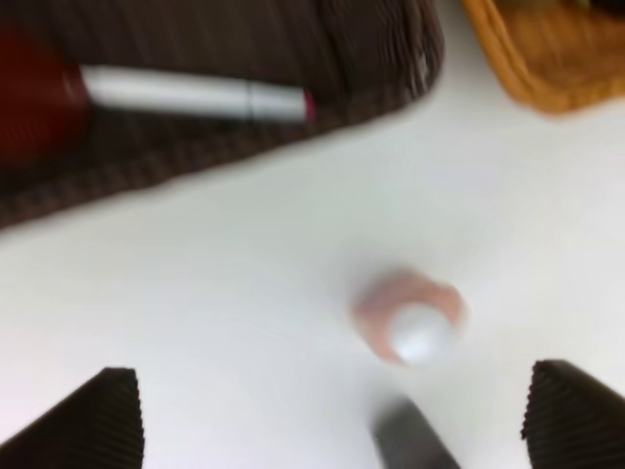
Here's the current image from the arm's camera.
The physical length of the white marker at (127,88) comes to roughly 12.9 cm.
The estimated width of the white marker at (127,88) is 2.3 cm.
